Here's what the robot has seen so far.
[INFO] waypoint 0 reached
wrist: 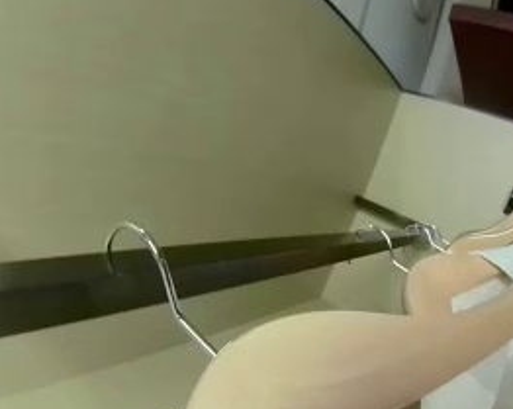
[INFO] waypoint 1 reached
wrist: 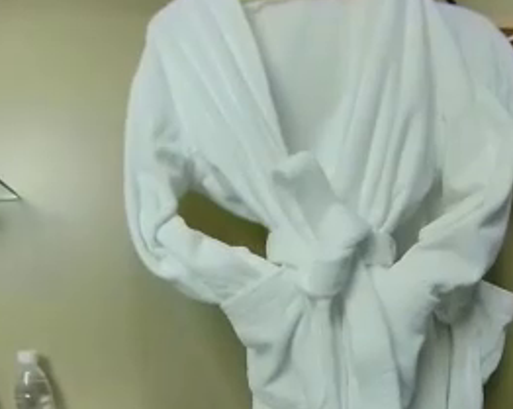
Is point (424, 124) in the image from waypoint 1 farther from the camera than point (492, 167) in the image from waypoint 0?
No.
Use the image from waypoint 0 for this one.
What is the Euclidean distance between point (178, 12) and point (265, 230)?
0.335 metres.
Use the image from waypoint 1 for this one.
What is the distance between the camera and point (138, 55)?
0.626 metres.
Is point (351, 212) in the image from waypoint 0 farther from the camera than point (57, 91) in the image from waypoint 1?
Yes.
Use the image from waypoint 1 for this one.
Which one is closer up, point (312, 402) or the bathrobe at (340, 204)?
Point (312, 402).
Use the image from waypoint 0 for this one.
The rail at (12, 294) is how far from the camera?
0.066 metres.
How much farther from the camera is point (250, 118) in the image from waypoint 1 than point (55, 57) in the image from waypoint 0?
0.137 metres.
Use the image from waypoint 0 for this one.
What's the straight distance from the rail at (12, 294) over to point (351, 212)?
0.713 metres.
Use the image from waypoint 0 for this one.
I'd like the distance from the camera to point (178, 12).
0.275 metres.
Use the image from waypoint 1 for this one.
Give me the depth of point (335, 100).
0.447 metres.
